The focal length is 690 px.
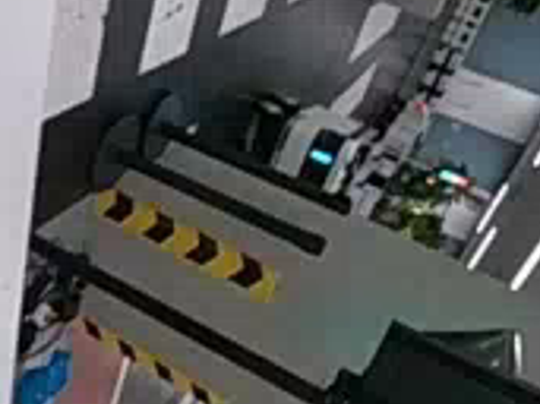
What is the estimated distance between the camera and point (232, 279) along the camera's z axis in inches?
102.27

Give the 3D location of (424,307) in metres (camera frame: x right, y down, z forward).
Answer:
(0.565, 0.407, 2.769)

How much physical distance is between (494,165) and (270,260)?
13302 mm

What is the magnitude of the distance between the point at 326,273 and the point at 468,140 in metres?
13.157

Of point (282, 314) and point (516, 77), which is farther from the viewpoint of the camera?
point (516, 77)

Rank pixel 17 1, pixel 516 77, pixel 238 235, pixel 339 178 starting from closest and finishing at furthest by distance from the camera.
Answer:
pixel 17 1 < pixel 238 235 < pixel 339 178 < pixel 516 77

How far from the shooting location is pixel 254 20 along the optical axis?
142.23 inches

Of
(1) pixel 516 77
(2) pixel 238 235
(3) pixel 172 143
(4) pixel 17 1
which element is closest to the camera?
(4) pixel 17 1

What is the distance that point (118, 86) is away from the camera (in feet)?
8.164

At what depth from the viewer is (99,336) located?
2.968m

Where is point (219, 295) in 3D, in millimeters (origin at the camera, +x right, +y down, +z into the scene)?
(-201, 364, 2682)

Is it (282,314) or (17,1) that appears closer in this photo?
(17,1)

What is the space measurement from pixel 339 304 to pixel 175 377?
0.788 meters

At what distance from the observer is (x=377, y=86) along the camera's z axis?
1001.6 cm

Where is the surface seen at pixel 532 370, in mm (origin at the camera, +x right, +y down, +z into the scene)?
(894, 601, 2629)

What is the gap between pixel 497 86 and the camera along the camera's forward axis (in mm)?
14951

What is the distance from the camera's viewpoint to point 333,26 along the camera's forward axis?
5462 millimetres

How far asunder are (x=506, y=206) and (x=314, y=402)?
11.777 meters

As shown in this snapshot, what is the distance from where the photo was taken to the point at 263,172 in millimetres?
2898

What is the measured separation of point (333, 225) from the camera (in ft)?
10.109

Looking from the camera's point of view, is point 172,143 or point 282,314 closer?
point 282,314

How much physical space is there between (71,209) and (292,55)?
2519mm

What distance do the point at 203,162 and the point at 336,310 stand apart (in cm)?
105.0
